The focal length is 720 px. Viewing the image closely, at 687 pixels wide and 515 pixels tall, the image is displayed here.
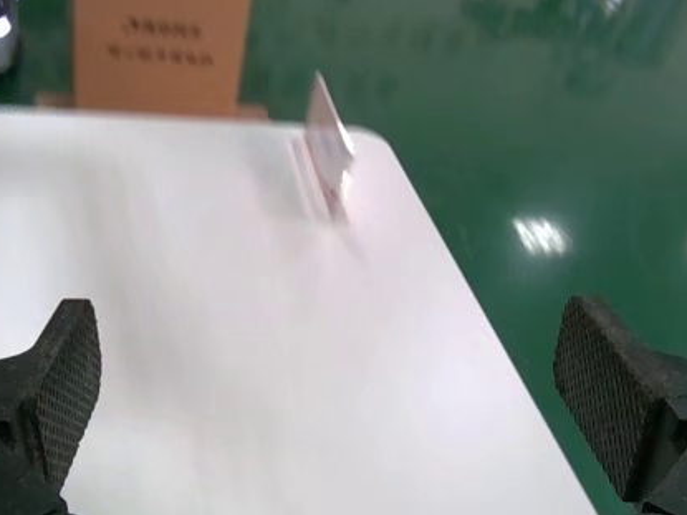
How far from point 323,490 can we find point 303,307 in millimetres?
216

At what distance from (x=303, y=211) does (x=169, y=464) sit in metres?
0.38

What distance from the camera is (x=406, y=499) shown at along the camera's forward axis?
1.958ft

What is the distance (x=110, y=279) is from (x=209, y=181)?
212 millimetres

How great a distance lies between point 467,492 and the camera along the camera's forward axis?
613 millimetres

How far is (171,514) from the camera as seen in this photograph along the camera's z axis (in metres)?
0.55

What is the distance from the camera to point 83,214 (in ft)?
2.66

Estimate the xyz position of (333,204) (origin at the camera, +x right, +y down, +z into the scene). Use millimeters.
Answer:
(-14, -64, 885)

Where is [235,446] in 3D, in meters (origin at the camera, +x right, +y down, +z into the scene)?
(-0.093, 0.162, 0.607)

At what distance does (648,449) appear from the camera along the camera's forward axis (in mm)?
120

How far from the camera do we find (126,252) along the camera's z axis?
772mm

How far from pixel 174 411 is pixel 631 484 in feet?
1.79

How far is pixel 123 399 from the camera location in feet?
2.04

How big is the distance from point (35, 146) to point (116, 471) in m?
0.51

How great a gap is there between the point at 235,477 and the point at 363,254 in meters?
0.33

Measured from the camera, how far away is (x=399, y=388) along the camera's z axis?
2.258 feet

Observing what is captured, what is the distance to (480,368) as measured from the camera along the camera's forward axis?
0.73 metres

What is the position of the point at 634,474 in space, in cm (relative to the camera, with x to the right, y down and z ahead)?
(4.8, 3.6, 12.3)
